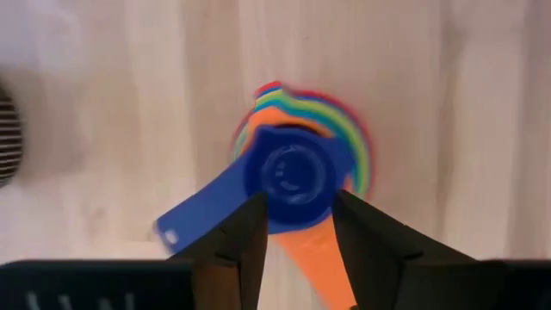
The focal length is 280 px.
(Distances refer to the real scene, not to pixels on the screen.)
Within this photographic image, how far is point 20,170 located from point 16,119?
50 mm

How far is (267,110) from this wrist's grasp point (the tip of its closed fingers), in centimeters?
5.8

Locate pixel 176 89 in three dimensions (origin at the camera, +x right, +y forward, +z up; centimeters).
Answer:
(-8.2, 22.3, 5.5)

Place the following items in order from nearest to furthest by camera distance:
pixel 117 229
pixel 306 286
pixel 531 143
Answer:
pixel 531 143
pixel 306 286
pixel 117 229

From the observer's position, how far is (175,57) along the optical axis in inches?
8.62

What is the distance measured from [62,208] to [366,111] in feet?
0.94

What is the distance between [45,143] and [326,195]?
0.27 metres

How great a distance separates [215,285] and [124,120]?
9.13 inches

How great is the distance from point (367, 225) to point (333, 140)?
0.07 metres

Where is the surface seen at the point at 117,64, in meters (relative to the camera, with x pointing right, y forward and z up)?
(-0.133, 0.229, 0.078)

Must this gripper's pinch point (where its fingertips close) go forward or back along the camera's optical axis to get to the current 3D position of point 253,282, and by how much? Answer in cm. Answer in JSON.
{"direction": "back", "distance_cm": 3.4}

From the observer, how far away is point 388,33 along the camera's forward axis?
187mm

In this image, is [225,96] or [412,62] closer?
[412,62]

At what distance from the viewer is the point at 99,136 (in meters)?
0.24

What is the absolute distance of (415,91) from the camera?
18.9cm

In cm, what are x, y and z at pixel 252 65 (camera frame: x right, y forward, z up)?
(-1.9, 20.8, 6.9)

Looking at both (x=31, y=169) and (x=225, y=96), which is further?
(x=31, y=169)

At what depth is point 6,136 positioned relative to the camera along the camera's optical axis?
0.25m

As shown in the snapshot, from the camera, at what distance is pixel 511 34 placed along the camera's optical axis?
0.571 ft

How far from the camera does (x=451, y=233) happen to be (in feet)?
0.65

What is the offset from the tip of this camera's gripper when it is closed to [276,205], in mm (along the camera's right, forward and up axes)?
(-11, 34, -5)

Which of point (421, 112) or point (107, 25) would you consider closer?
point (421, 112)

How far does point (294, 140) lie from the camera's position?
13.8cm

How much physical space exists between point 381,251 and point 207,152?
0.591 feet

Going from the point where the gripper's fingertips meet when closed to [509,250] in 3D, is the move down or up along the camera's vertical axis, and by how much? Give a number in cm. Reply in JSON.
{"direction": "down", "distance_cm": 4.6}

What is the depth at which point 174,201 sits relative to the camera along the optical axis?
0.24 m

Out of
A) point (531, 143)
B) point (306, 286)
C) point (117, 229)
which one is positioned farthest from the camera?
point (117, 229)
